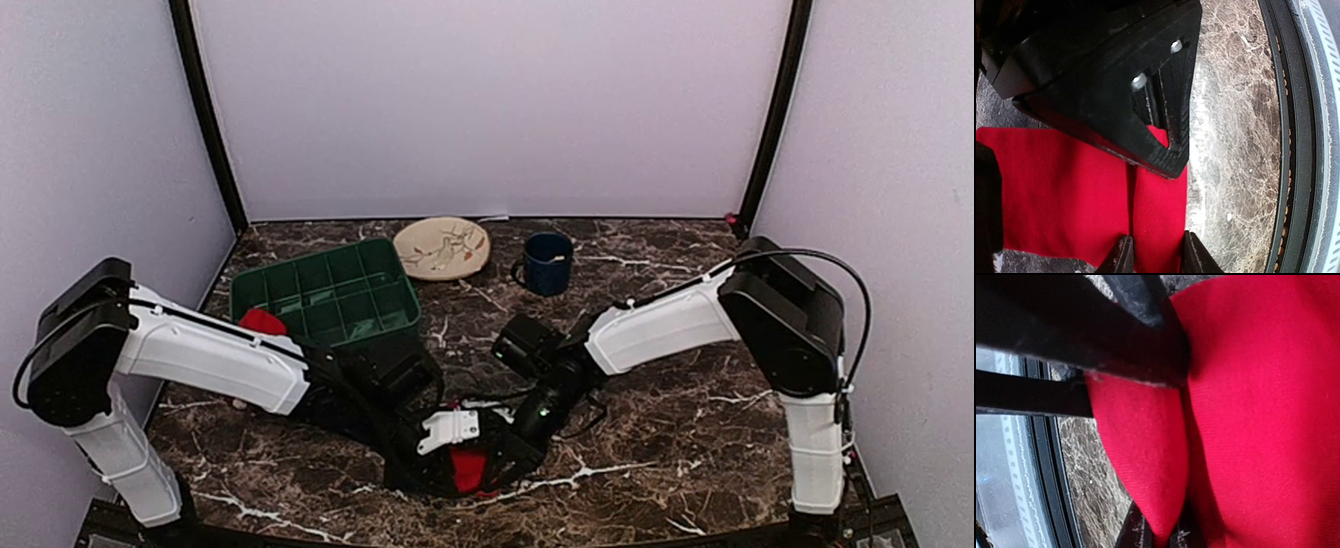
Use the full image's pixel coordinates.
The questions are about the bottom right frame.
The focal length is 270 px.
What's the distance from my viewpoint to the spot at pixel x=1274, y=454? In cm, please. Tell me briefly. The spot at pixel x=1274, y=454 sits about 6.1 cm away.
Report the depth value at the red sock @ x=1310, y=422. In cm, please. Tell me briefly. It's about 5.5 cm away.
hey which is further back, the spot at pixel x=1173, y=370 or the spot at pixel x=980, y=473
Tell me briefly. The spot at pixel x=980, y=473 is further.
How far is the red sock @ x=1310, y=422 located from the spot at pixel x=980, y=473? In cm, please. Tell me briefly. They're about 51.6 cm apart.
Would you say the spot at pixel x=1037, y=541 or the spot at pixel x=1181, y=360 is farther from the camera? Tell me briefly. The spot at pixel x=1037, y=541, by depth.
